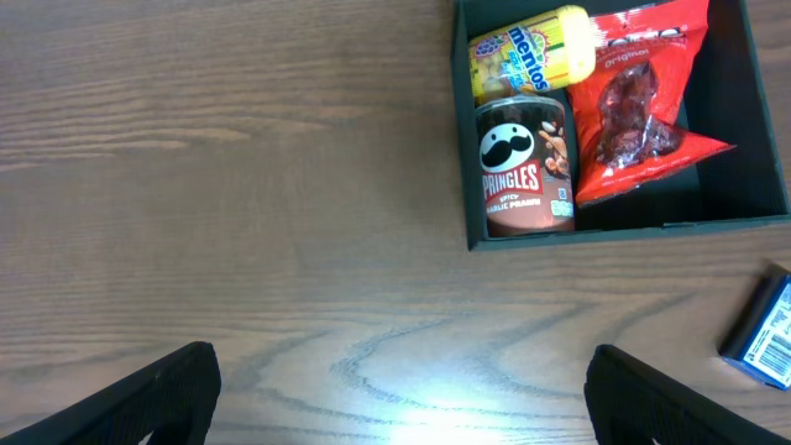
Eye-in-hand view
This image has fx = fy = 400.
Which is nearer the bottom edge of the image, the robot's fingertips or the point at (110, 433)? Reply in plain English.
The point at (110, 433) is nearer the bottom of the image than the robot's fingertips.
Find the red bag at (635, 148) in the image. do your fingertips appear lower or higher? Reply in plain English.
The fingertips are lower in the image.
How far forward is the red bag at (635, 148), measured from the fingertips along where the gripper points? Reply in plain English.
Roughly 221 millimeters.
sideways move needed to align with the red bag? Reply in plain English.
Should be 177 millimeters to the right.
